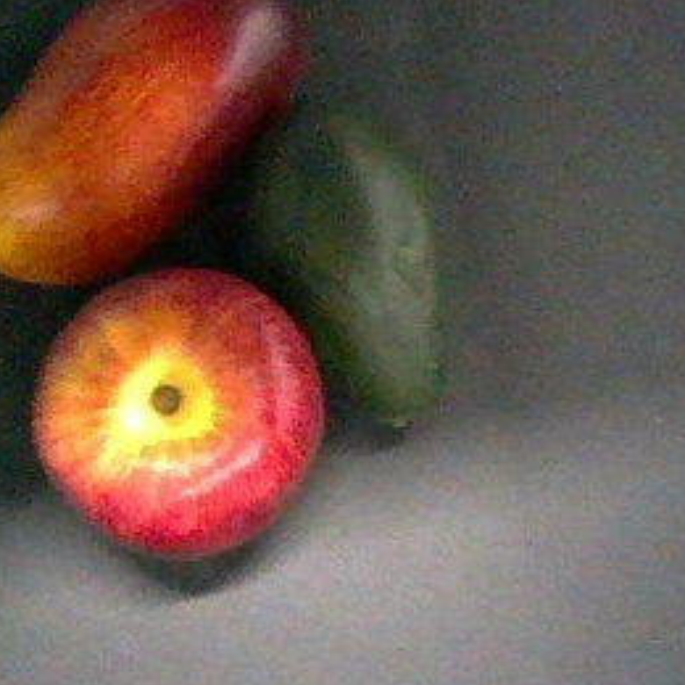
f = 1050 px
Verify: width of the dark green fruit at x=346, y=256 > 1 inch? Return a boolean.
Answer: True
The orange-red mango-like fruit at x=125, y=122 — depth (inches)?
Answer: The camera is 11.0 inches from the orange-red mango-like fruit at x=125, y=122.
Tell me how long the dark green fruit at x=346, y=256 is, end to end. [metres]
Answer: Estimated 0.080 metres.
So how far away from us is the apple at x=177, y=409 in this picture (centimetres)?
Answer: Somewhere near 25.4 centimetres.
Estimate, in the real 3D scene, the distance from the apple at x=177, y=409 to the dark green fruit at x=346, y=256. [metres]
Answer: They're about 0.065 metres apart.
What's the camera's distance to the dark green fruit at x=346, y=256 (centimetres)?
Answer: It's about 27.8 centimetres away.
